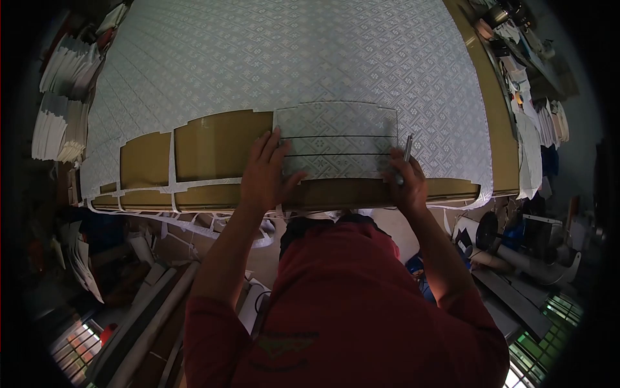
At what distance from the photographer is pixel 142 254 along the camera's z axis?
4.355ft

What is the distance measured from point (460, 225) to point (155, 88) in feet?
6.937

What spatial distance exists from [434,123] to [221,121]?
1.688ft

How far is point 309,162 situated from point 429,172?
0.287 m

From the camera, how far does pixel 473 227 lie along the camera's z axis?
132.0cm

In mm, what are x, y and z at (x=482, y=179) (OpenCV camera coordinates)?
(498, -28, 397)

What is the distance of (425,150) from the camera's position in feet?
1.324

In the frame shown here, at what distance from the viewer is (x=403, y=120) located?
40.1 cm

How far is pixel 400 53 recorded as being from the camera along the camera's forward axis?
1.270ft

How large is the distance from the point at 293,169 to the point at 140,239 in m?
1.918

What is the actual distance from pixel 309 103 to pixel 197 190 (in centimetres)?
32.8

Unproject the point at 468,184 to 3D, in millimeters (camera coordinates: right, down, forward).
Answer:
(438, -12, 407)

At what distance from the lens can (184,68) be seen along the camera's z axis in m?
0.403

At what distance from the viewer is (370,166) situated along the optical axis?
407mm

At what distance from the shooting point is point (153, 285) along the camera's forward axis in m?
1.087

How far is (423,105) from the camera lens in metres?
0.396

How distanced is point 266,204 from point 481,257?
2.079 metres

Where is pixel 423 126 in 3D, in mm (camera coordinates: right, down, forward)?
(281, -149, 400)
